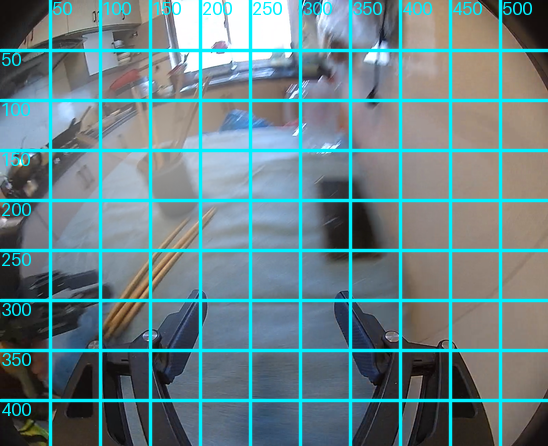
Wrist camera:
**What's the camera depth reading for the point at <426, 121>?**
It's roughly 261 mm from the lens.

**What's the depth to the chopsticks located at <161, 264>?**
Somewhere near 257 mm.

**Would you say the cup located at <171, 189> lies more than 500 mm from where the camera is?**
Nope.

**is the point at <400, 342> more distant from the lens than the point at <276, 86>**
Nope.

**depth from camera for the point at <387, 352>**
About 64 mm from the camera.

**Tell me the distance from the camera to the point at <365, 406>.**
I'd say 132 mm.

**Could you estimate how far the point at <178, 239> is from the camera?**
I'd say 291 mm.

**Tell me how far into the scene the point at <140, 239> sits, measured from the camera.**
It's roughly 298 mm from the lens.

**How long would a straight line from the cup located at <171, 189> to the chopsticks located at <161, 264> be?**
That's roughly 113 mm.

